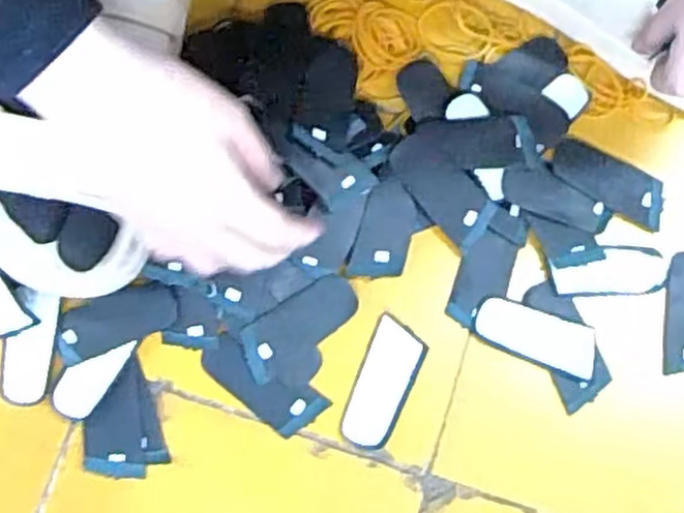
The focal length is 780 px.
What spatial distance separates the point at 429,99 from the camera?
0.475m

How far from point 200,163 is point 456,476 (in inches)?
9.00

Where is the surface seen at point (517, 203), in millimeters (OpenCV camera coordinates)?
(106, -32, 471)

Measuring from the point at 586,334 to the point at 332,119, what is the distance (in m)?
0.193

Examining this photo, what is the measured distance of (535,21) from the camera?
0.496 metres

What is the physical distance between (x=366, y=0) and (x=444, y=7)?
4.9 cm

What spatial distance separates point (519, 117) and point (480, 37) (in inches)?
2.30

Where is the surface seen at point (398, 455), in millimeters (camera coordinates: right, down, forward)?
(32, 113, 442)

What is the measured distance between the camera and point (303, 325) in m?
0.449

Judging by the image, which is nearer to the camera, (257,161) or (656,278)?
(257,161)

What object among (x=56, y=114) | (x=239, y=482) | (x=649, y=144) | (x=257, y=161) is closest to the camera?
(x=56, y=114)

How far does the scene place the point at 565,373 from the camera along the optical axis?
45.5 centimetres

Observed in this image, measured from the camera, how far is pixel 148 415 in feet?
1.432

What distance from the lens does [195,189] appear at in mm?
364

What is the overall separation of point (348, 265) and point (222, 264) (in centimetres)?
8.9

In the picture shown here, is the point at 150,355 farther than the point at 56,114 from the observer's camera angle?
Yes

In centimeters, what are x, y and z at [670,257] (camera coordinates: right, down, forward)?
(19.7, 0.0, 47.4)

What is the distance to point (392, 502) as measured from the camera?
1.434 feet

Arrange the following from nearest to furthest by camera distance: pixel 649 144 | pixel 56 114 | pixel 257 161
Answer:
pixel 56 114
pixel 257 161
pixel 649 144

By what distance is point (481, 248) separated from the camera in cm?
46.6

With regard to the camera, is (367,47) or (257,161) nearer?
(257,161)

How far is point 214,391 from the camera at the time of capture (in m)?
0.443

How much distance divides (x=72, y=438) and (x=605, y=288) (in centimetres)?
32.1
